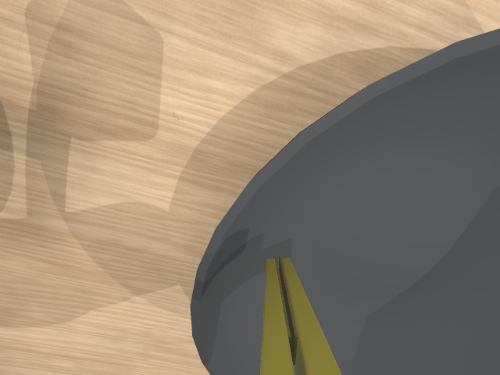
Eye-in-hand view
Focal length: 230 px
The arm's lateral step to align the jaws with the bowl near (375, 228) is 5.6 cm to the right.
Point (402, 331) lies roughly 12.0 cm from the fingertips.
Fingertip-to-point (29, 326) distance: 18.9 cm.
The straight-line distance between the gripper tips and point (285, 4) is 10.0 cm.
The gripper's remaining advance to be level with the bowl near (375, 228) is 2.9 cm.
